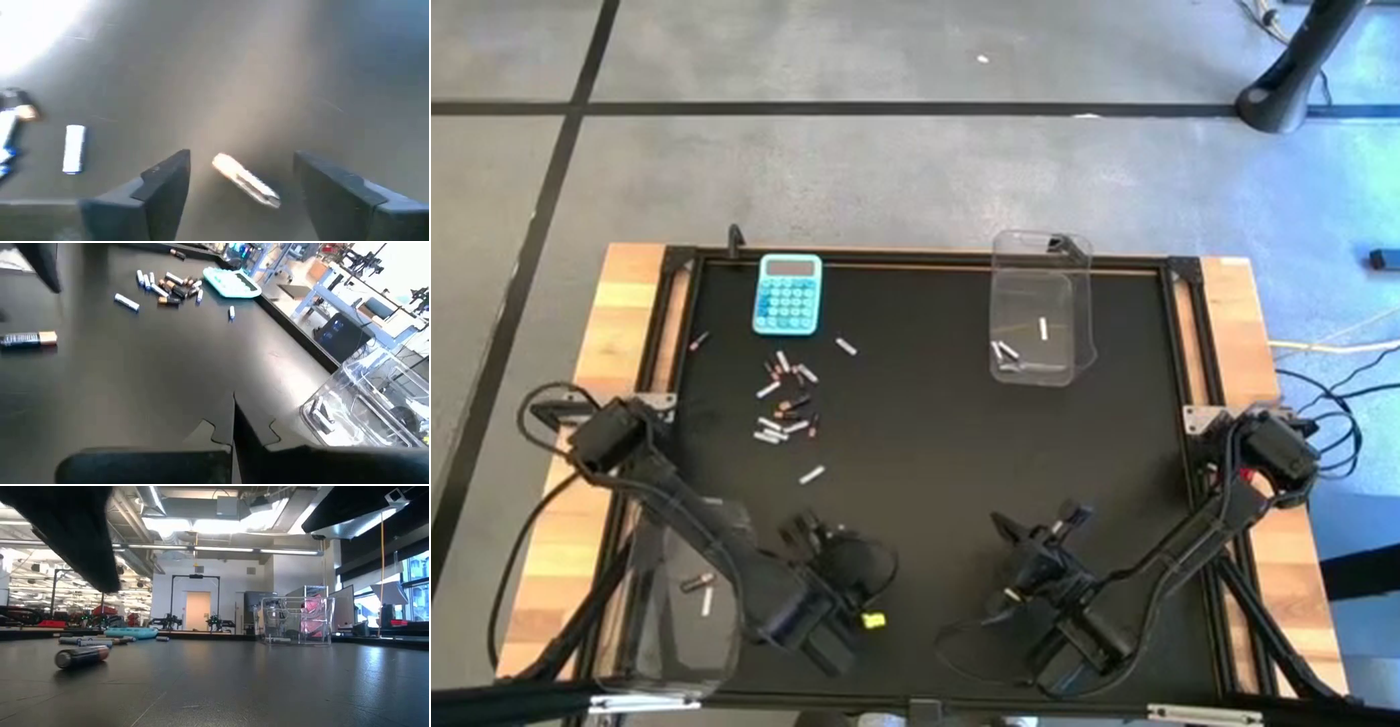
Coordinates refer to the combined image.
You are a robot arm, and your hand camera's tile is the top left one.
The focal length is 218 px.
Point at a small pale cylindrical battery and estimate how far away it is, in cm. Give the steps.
Pixel: (244, 180)
Endpoints: (215, 156), (278, 207)
Size in pixels = √((278 - 215)² + (207 - 156)²) = 81 px
Real size ≈ 6.3 cm
Depth = focal length × real size / size in pixels = 218 × 6.3 / 81 = 17.0 cm
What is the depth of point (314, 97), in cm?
17.7
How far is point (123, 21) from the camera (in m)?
0.230
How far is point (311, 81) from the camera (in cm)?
18.0
